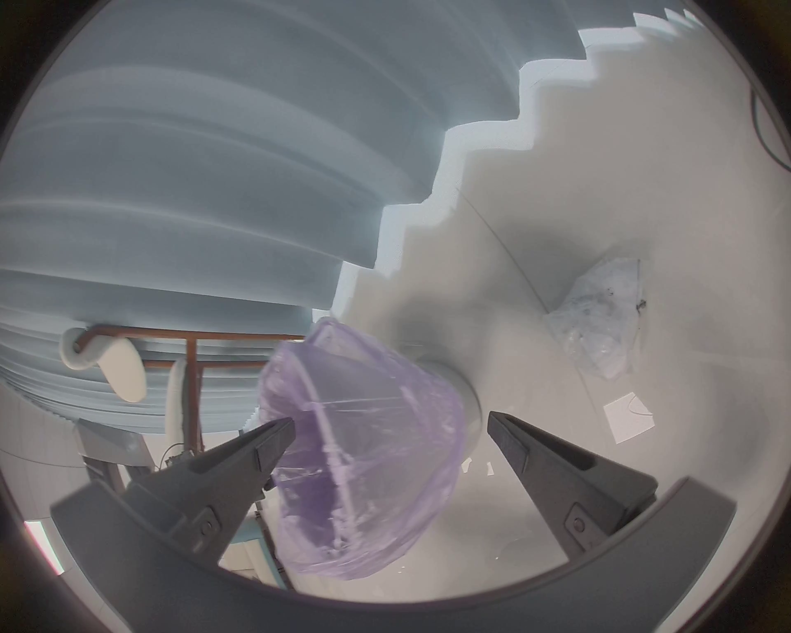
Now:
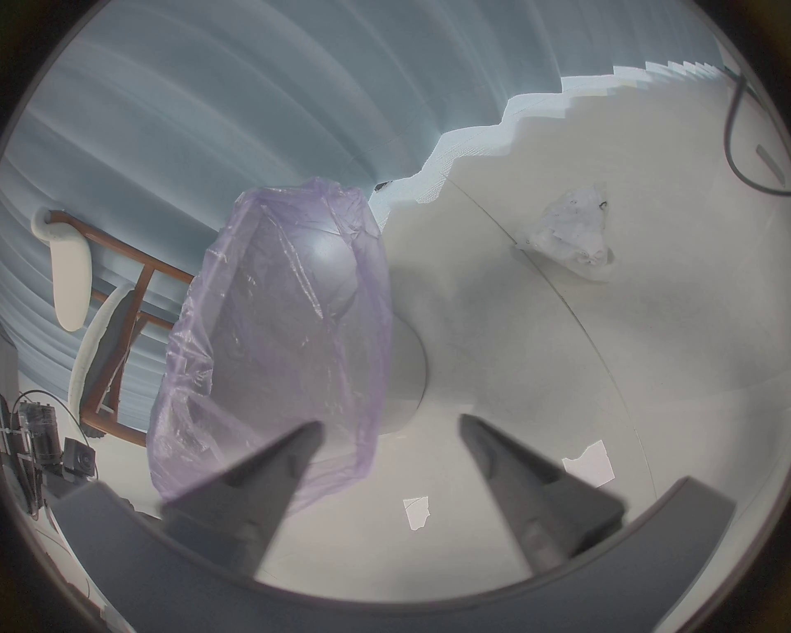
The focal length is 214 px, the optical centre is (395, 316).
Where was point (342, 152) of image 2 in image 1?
[338, 187]
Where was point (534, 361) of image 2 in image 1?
[548, 430]
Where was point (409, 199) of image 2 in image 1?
[425, 226]
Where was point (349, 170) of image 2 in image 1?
[352, 205]
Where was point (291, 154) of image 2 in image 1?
[287, 221]
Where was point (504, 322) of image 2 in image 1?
[527, 393]
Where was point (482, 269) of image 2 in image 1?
[509, 335]
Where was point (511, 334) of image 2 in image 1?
[531, 404]
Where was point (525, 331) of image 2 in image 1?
[543, 404]
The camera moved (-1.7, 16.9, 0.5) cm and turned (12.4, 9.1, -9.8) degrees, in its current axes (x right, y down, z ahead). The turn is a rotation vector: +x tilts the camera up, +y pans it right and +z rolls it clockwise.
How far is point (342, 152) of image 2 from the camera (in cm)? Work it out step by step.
Same point in image 1: (338, 187)
Lens distortion: too large to triangulate
Depth ≈ 38.1 cm
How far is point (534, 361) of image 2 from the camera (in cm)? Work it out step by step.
Same point in image 1: (548, 430)
Lens distortion: too large to triangulate
Depth ≈ 19.6 cm
